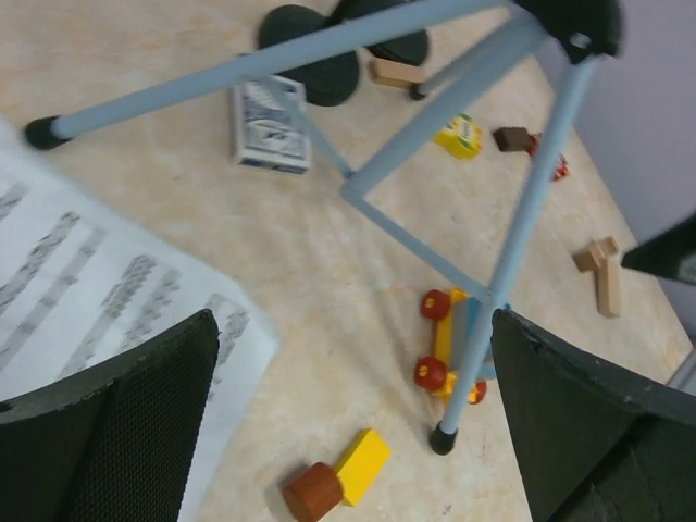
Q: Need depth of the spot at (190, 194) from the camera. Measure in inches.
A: 14.0 in
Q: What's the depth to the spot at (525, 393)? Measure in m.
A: 0.119 m
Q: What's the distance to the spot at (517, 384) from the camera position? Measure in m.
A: 0.124 m
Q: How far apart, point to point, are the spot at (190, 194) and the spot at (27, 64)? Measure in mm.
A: 139 mm
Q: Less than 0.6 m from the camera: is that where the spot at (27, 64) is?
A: Yes
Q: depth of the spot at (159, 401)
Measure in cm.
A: 10.4 cm
